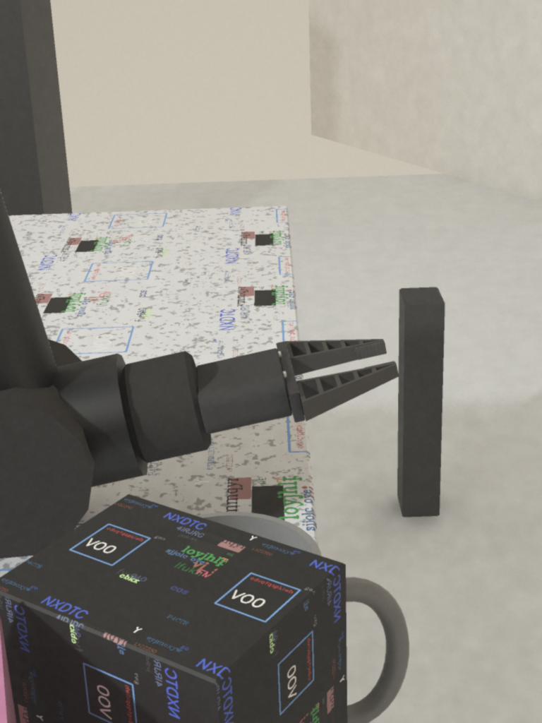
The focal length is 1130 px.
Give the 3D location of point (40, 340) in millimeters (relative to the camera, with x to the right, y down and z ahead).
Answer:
(-127, -11, 622)

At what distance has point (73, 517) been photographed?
619 millimetres

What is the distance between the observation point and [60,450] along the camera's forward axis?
603 mm

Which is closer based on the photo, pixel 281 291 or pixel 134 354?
pixel 134 354

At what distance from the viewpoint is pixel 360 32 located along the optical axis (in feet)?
16.416

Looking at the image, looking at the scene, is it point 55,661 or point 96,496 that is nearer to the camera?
point 55,661

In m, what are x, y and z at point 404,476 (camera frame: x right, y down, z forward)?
(0.247, 0.213, 2.085)

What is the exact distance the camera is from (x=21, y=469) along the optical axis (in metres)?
0.605

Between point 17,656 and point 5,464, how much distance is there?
0.894 ft

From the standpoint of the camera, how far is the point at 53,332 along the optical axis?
1.012m

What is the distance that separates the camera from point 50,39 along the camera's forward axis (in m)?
3.133

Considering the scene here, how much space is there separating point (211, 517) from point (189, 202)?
3981mm

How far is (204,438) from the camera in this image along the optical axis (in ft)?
2.087

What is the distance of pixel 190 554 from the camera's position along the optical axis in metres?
0.350

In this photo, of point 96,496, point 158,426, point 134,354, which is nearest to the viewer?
point 158,426

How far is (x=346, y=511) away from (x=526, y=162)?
2.469 m

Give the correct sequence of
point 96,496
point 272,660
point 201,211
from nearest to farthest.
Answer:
point 272,660 → point 96,496 → point 201,211

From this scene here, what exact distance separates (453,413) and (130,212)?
1.315m

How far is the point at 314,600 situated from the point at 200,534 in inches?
1.92

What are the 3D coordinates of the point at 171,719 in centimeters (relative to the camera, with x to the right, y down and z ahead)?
(-2.7, 9.8, 30.9)

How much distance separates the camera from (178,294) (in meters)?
1.097

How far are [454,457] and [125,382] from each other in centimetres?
177.9

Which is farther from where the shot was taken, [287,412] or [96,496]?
[96,496]
